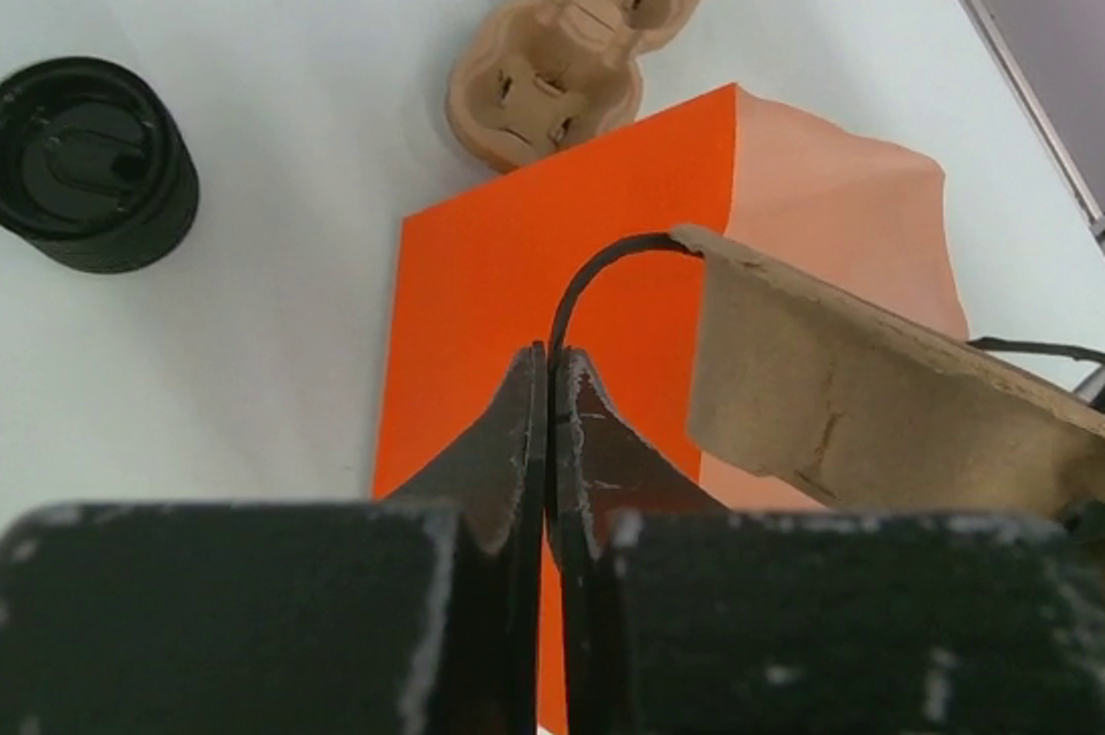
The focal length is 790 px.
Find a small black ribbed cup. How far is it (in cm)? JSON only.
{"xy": [79, 164], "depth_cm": 37.8}
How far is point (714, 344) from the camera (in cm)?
17.1
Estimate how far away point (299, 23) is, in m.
0.485
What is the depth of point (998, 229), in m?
0.627
